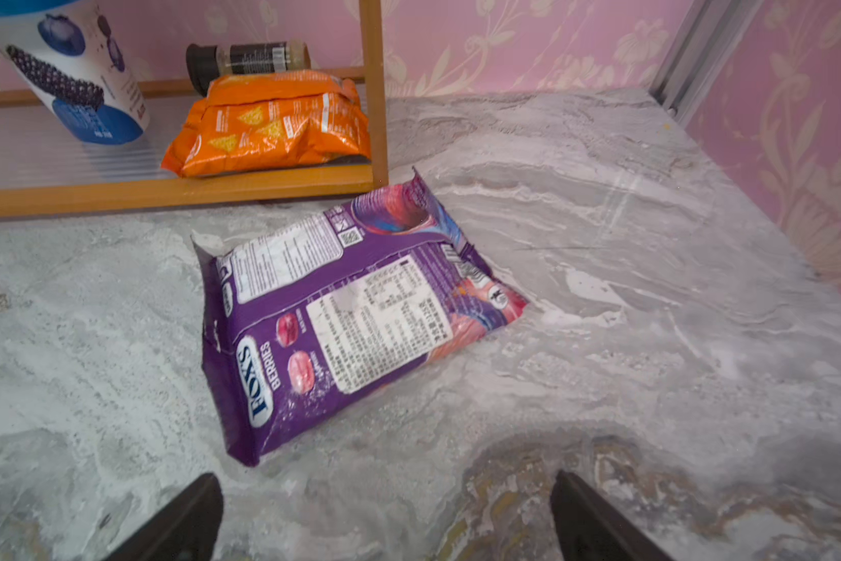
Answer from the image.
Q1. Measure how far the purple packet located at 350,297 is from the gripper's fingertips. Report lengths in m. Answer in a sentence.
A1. The Euclidean distance from the gripper fingertips to the purple packet located at 350,297 is 0.091 metres.

